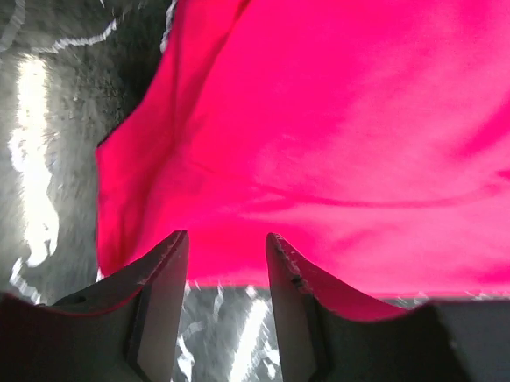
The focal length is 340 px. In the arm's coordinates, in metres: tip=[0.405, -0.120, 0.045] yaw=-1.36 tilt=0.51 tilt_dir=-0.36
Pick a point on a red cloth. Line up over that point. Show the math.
Red cloth: pixel (331, 117)
Spot straight below the gripper: (212, 216)
Gap right in the image ≈ 0.057 m
Gap up in the image ≈ 0.047 m
Image right, in the arm's axes = (cos(yaw), sin(yaw)) = (cos(-1.36), sin(-1.36)) = (0.209, -0.978)
Image up, in the arm's axes = (-sin(yaw), cos(yaw)) = (0.978, 0.209)
Move = gap right × image right + gap up × image up = 0.057 × (0.209, -0.978) + 0.047 × (0.978, 0.209) = (0.058, -0.046) m
New position = tip + move = (0.405, -0.120) + (0.058, -0.046) = (0.463, -0.166) m
Length of the move = √(0.058² + (-0.046)²) = 0.074 m
Lined up to begin with (within 0.02 m)? 0.074 ≥ 0.02, so no
